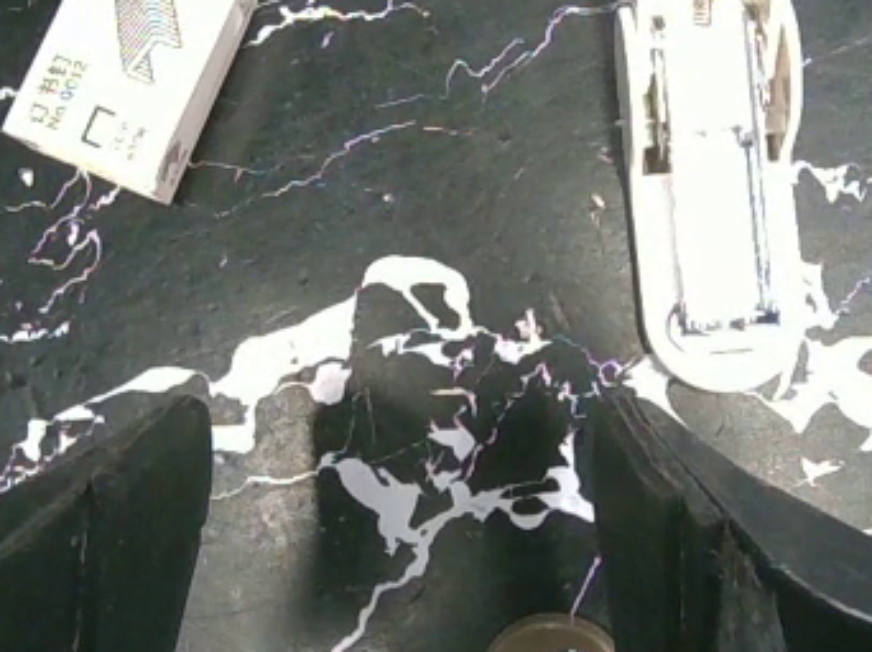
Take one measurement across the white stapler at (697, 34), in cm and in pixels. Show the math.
True span ≈ 2.8 cm
Endpoints: (615, 32), (798, 38)
Apparent span = √((798 - 615)² + (38 - 32)²) = 183 px
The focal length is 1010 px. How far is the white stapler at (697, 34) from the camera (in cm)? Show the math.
Distance from the camera = focal length · true span / apparent span = 1010 · 2.8 / 183 = 15.5 cm
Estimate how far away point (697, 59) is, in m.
0.16
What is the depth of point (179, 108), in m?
0.18
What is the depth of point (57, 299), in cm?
19.4
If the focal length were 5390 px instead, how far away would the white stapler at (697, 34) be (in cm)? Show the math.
Distance from the camera = focal length · true span / apparent span = 5390 · 2.8 / 183 = 82.5 cm
